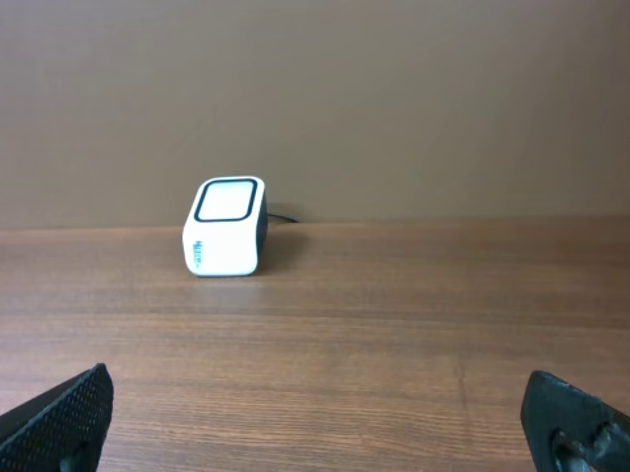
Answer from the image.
The range from the camera to the spot at (533, 420) is 9 cm.
The range offset of the spot at (62, 181) beyond the spot at (351, 432) is 37 cm.
Seen from the camera, the scanner located at (227, 226) lies at a depth of 50 cm.
Along the camera's viewing axis, the spot at (232, 428) is 31 cm out.
From the camera's viewpoint, the farther of the spot at (604, 177) and the spot at (596, 432) is the spot at (604, 177).
